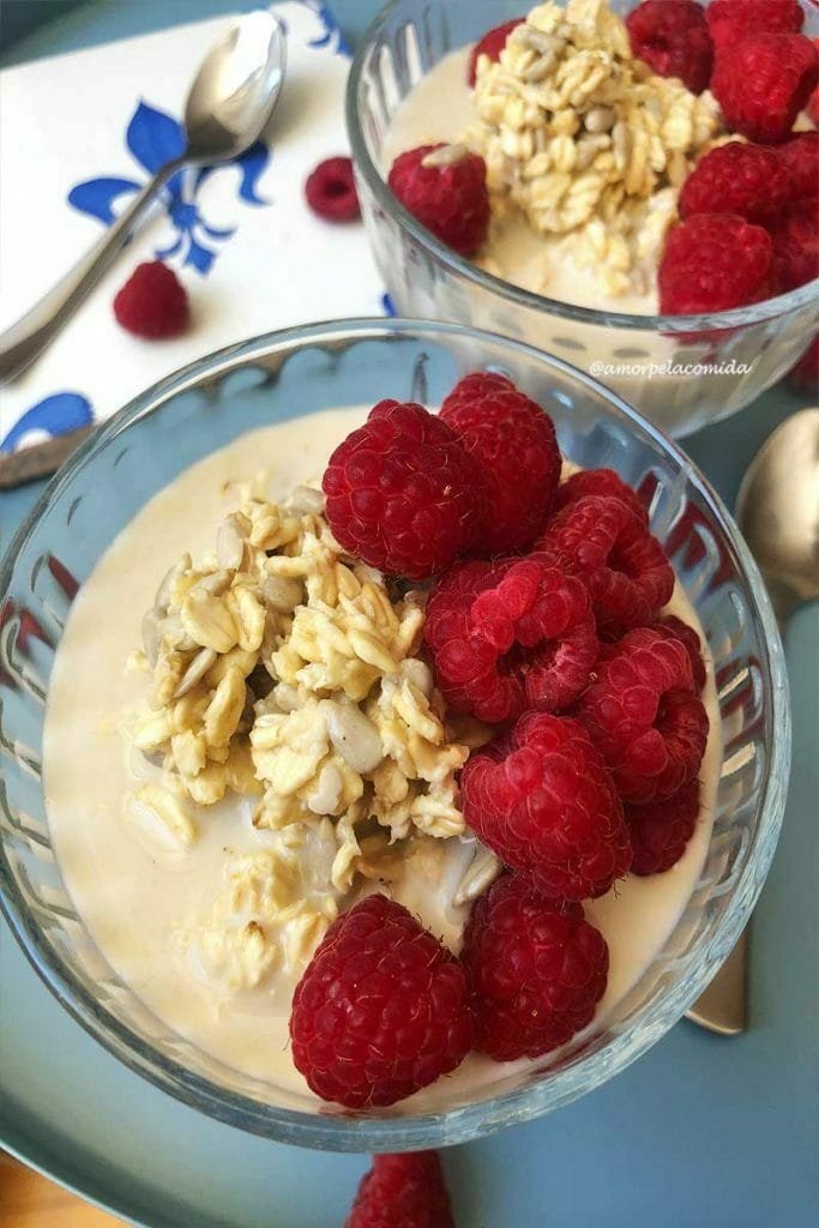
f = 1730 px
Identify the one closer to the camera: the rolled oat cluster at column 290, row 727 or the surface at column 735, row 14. rolled oat cluster at column 290, row 727
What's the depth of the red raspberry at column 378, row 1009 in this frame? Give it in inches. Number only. 7.9
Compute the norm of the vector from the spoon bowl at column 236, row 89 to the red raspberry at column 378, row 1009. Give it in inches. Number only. 7.8
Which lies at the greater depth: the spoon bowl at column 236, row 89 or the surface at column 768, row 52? spoon bowl at column 236, row 89
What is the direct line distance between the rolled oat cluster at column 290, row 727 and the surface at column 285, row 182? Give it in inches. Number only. 5.8
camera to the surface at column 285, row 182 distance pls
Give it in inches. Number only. 12.9
